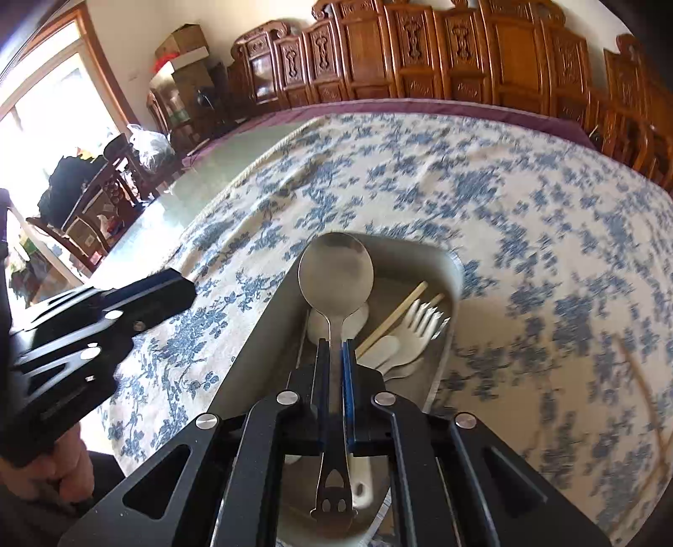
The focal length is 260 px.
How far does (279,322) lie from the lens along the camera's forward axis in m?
0.191

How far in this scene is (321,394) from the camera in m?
0.084

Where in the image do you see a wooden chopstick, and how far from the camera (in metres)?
[391,320], 0.185 metres

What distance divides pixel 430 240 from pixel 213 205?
0.387 m

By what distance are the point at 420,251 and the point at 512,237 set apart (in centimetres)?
13.3

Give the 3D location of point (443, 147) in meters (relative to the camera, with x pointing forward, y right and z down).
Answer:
(0.357, 0.179, -0.224)

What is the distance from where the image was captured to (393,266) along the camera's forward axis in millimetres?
207

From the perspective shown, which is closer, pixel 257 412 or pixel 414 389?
pixel 257 412

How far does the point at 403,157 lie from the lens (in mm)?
359

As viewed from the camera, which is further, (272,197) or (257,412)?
(272,197)

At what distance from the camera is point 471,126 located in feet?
1.283

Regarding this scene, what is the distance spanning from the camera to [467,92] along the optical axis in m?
0.774

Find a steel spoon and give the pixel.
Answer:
[337, 265]

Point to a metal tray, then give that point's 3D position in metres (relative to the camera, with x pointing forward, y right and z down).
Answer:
(269,320), at (0.181, -0.047, 0.026)

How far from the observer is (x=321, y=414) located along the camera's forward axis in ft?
0.247

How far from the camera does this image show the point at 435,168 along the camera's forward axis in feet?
1.057

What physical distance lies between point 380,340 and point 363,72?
132.1cm

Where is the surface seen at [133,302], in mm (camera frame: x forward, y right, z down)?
(97, -97, 9)

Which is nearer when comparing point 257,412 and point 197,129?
point 257,412

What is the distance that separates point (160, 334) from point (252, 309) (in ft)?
0.466
